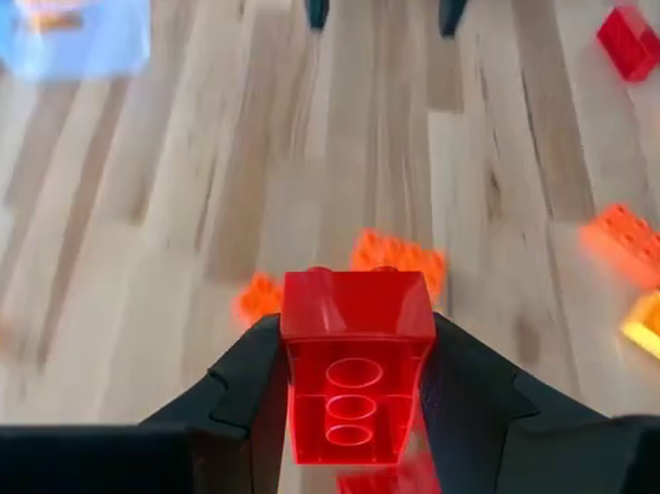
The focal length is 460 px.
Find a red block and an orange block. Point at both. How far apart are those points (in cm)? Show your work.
Red block: at (356, 323), depth ~ 9.2 cm
Orange block: at (621, 238), depth ~ 33.4 cm
Difference across the image ~ 22.1 cm
Depth difference = 33.4 - 9.2 = 24.2 cm
Total distance = sqrt(difference across the image**2 + depth difference**2) = sqrt(22.1**2 + 24.2**2) = 32.8 cm
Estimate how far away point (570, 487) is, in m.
0.051
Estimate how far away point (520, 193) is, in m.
0.373
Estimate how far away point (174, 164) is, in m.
0.376
